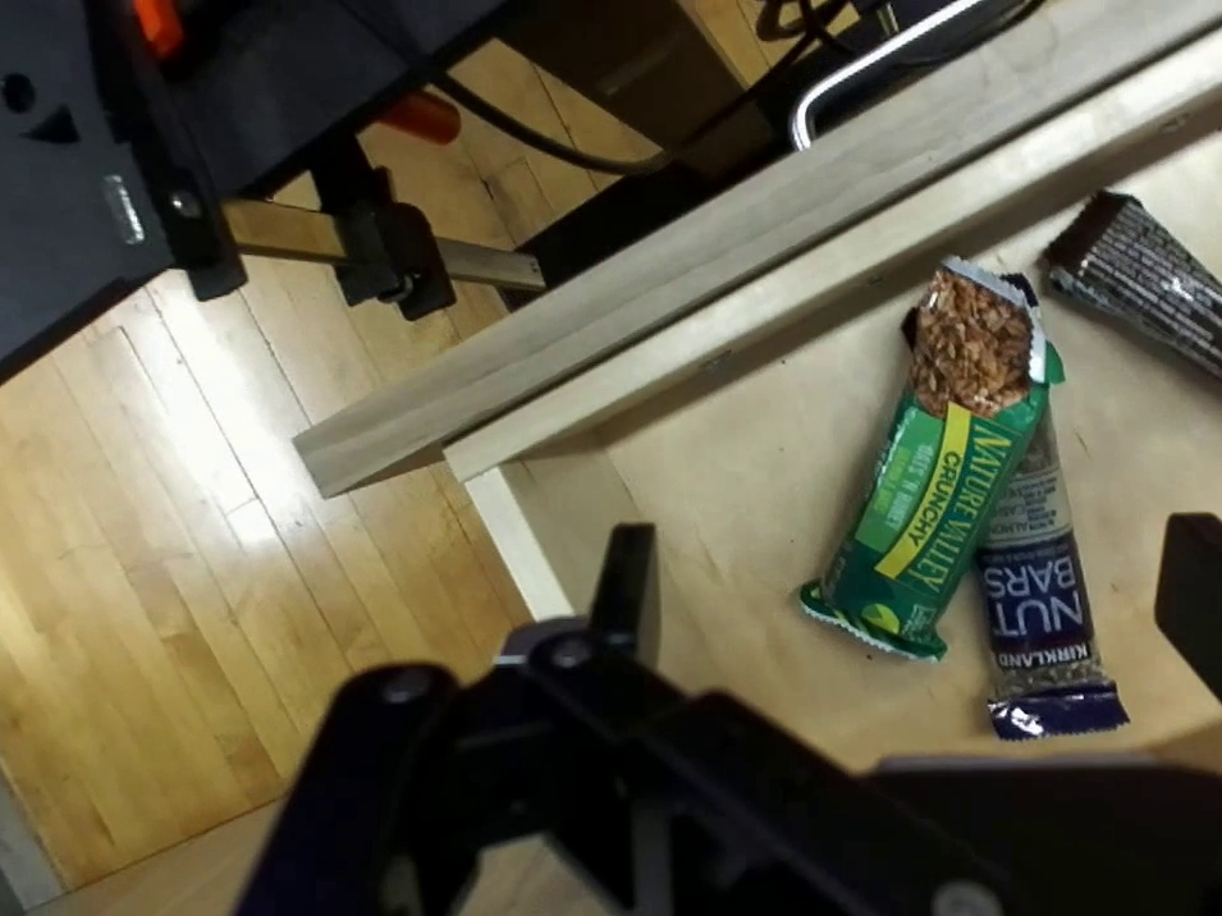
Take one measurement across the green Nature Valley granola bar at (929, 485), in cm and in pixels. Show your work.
True size ≈ 13.7 cm
Opposite edges: (865, 642), (1016, 275)
Size in the image = √((1016 − 865)² + (642 − 275)²) = 397 px
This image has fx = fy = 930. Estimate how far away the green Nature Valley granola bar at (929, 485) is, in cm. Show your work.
Depth = focal length × true size ÷ size in the image = 930 × 13.7 ÷ 397 = 32.1 cm
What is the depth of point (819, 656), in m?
0.361
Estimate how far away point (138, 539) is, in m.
1.244
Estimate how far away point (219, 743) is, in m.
1.259
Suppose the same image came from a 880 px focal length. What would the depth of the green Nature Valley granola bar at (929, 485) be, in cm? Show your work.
Depth = focal length × true size ÷ size in the image = 880 × 13.7 ÷ 397 = 30.4 cm
